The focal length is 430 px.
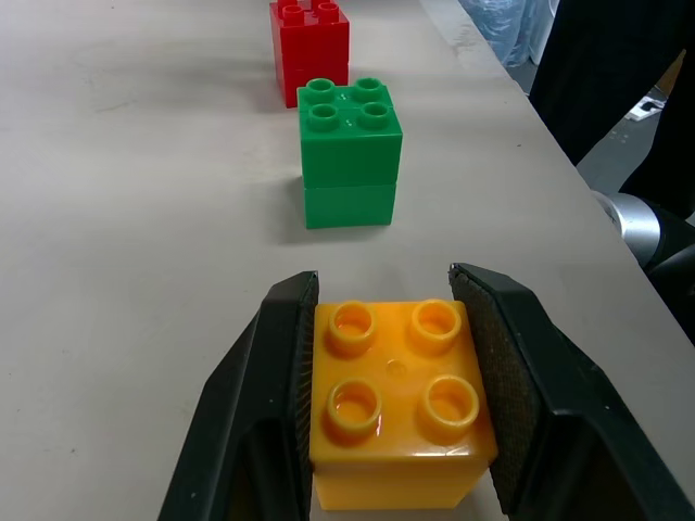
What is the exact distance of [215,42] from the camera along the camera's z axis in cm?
24.2

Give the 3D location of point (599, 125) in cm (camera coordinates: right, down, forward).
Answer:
(47.1, -25.4, 79.0)

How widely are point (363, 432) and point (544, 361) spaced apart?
0.102 feet

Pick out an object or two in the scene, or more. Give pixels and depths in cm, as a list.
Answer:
- yellow cube (395, 404): 7.7 cm

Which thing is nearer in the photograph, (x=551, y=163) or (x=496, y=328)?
(x=496, y=328)

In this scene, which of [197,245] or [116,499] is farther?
[197,245]

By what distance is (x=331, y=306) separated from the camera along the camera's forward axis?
8.9cm

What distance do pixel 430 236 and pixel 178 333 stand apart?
0.287ft

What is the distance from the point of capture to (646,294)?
0.450ft

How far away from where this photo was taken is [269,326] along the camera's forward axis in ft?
0.25

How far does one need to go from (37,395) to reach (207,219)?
0.07 m

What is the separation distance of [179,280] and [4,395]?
51 millimetres

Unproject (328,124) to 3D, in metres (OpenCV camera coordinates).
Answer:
(-0.006, -0.041, 0.126)

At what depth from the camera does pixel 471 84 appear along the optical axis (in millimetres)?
226

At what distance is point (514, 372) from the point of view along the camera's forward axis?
0.07 meters

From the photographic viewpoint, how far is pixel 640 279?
0.464 ft

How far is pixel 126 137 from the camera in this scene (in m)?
0.18

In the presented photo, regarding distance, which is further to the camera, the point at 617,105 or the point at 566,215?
the point at 617,105
